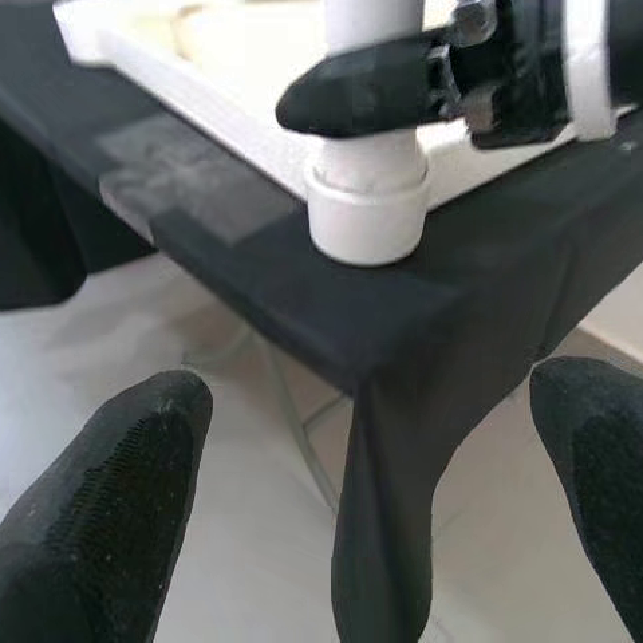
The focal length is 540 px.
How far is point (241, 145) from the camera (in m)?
0.321
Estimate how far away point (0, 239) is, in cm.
80.0
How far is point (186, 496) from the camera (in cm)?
8.6
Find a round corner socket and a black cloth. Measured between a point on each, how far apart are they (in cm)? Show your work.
Round corner socket: pixel (367, 231), depth: about 24.1 cm
Black cloth: pixel (427, 338), depth: about 23.6 cm
Gap across the image: about 5.4 cm
Depth gap = 24.1 - 23.6 = 0.5 cm
Distance = sqrt(gap across the image^2 + depth gap^2) = sqrt(5.4^2 + 0.5^2) = 5.4 cm
